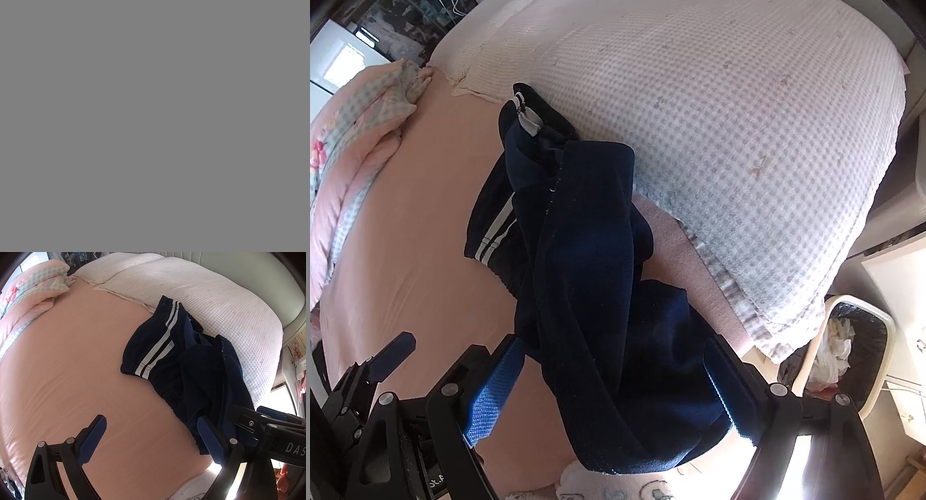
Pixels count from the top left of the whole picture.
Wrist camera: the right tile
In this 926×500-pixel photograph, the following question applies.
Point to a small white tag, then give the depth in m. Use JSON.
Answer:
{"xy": [528, 124], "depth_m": 0.177}

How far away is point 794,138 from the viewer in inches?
4.10

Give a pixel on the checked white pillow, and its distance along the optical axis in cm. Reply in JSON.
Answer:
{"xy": [760, 146], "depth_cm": 11.2}

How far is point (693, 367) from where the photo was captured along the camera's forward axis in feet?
0.40

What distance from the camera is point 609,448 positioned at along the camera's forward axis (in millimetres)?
87

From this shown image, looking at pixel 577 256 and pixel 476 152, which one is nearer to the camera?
pixel 577 256

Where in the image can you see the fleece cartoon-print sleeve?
(616,494)

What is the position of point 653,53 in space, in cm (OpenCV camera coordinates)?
(2.6, -15.0, 14.7)

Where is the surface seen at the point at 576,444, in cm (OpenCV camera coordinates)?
(-2.0, 9.1, 9.2)

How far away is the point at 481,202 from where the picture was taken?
0.24m

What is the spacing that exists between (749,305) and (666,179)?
99 millimetres

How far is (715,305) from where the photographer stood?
163 mm

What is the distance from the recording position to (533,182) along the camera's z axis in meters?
0.17

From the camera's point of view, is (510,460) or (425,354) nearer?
(510,460)

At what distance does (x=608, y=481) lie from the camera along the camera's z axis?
135 millimetres

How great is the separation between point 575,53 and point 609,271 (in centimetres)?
21.4

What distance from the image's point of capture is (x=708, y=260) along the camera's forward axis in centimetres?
16.8

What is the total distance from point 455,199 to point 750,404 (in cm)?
36.4

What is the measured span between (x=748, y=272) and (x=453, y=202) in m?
0.34
